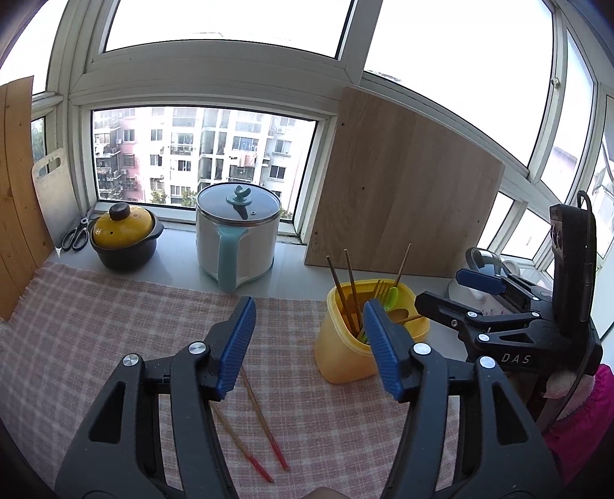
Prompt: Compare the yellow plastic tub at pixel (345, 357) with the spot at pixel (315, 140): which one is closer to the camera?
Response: the yellow plastic tub at pixel (345, 357)

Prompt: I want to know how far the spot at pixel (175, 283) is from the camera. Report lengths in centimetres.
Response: around 41.6 cm

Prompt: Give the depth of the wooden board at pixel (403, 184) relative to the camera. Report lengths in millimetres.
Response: around 506 mm

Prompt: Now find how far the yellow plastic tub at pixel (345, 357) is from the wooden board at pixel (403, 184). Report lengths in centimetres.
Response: around 40.4 cm

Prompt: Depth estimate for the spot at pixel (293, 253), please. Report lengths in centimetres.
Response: around 59.0 cm

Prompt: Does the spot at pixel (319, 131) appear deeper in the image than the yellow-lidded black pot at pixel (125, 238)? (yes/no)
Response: yes

